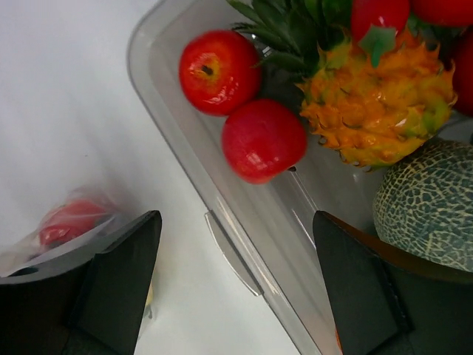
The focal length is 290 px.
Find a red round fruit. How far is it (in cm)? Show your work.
Pixel: (219, 72)
Opposite edges: (185, 94), (254, 47)
Apparent size = sqrt((254 - 185)^2 + (94 - 47)^2) = 83 px
Physical size: about 7.4 cm
Distance from the camera = focal length * physical size / apparent size = 290 * 7.4 / 83 = 25.9 cm
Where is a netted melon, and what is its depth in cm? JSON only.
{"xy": [423, 206], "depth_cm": 19.4}
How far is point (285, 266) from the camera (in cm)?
34.9
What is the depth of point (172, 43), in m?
0.252
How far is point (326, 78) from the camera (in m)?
0.209
